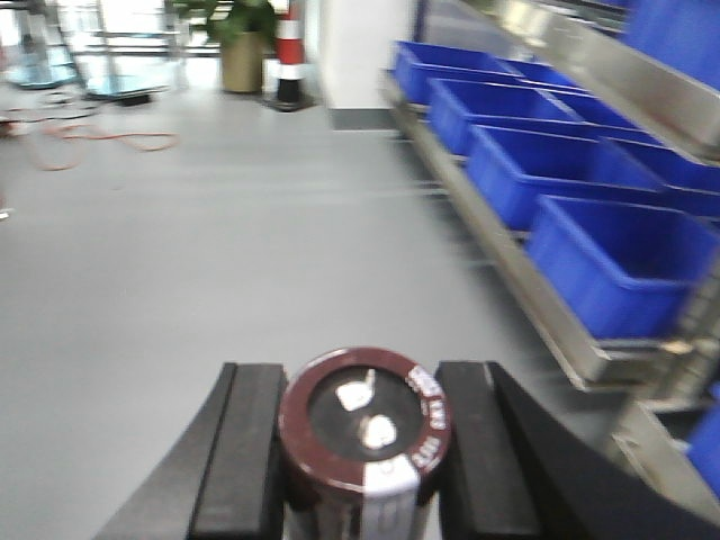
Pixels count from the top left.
Query: Where in the image can you see the grey floor? If it isn't there, say 'NOT_FOUND'.
Result: (225, 246)
Query: Which is at less depth: the spot at pixel (485, 107) or the shelf at (540, 305)? If it isn't there, say 'NOT_FOUND'.
Result: The shelf at (540, 305)
Query: I need to know which is nearer the camera, the spot at pixel (660, 68) or the spot at pixel (234, 295).
Result: The spot at pixel (660, 68)
